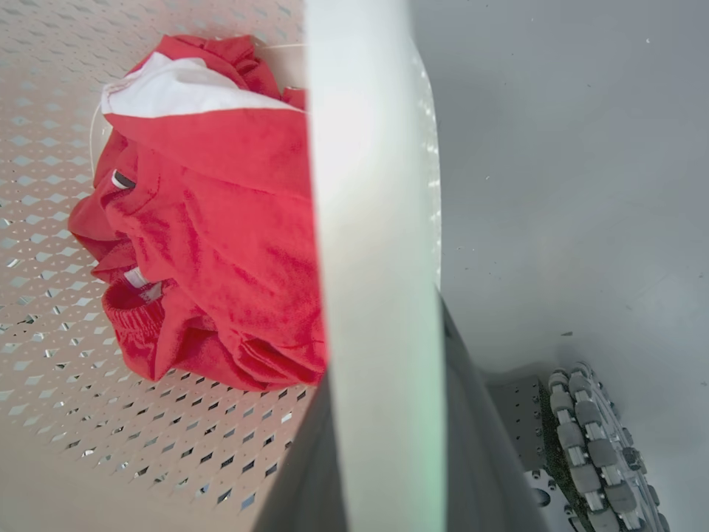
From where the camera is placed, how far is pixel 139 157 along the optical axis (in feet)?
0.84

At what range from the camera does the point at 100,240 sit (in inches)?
11.91

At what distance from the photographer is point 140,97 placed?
0.21 m

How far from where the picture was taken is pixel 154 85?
0.683ft

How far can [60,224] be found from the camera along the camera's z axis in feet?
1.00
